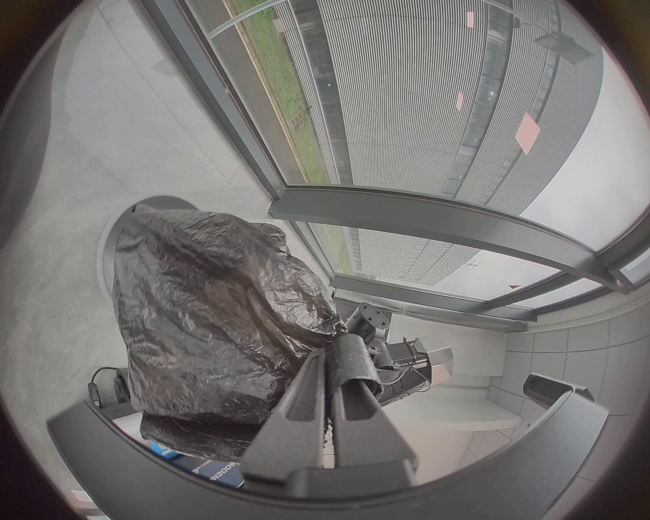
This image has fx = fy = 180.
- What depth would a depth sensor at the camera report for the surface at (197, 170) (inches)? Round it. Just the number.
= 17
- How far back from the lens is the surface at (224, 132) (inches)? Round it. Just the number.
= 19
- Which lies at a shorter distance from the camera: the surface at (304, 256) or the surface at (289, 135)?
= surface at (289, 135)
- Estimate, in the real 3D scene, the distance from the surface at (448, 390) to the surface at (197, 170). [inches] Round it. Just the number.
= 132
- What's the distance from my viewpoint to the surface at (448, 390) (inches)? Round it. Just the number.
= 72
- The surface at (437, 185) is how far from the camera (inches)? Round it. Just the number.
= 23
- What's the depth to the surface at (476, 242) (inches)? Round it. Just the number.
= 22
